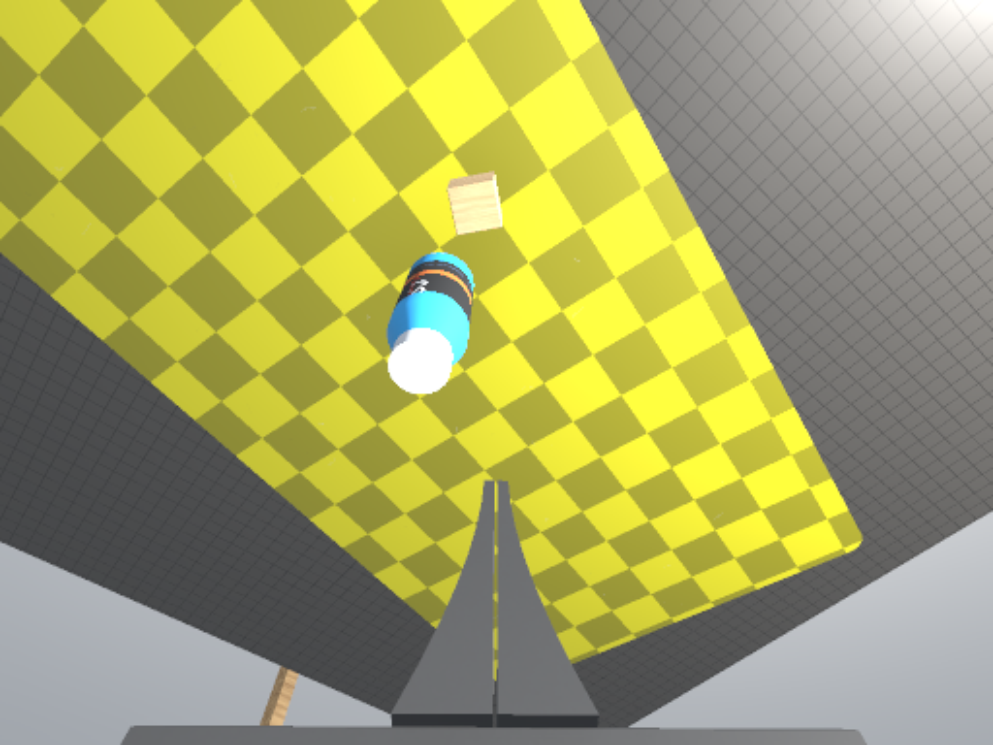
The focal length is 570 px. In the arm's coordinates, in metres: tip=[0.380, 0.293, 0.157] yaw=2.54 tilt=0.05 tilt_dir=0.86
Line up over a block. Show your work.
Block: pixel (476, 202)
Going straight down, the gripper lands at: (499, 213)
Error right in the picture ≈ -0.013 m
Error up in the picture ≈ 0.005 m
Picture right, in the arm's axes = (cos(yaw), sin(yaw)) = (cos(2.54), sin(2.54)) = (-0.824, 0.566)
Picture up, in the arm's axes = (-sin(yaw), cos(yaw)) = (-0.566, -0.824)
Move = error right × picture right + error up × picture up = -0.013 × (-0.824, 0.566) + 0.005 × (-0.566, -0.824) = (0.008, -0.011) m
New position = tip + move = (0.380, 0.293) + (0.008, -0.011) = (0.388, 0.282) m
Distance to move = √(0.008² + (-0.011)²) = 0.014 m
Lined up already (within 0.02 m)? 0.014 < 0.02, so yes
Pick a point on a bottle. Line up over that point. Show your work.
Bottle: pixel (429, 323)
Going straight down, the gripper lands at: (499, 213)
Error right in the picture ≈ -0.034 m
Error up in the picture ≈ -0.038 m
Picture right, in the arm's axes = (cos(yaw), sin(yaw)) = (cos(2.54), sin(2.54)) = (-0.824, 0.566)
Picture up, in the arm's axes = (-sin(yaw), cos(yaw)) = (-0.566, -0.824)
Move = error right × picture right + error up × picture up = -0.034 × (-0.824, 0.566) + (-0.038) × (-0.566, -0.824) = (0.050, 0.012) m
New position = tip + move = (0.380, 0.293) + (0.050, 0.012) = (0.430, 0.305) m
Distance to move = √(0.050² + 0.012²) = 0.051 m
Lined up already (within 0.02 m)? 0.051 ≥ 0.02, so no
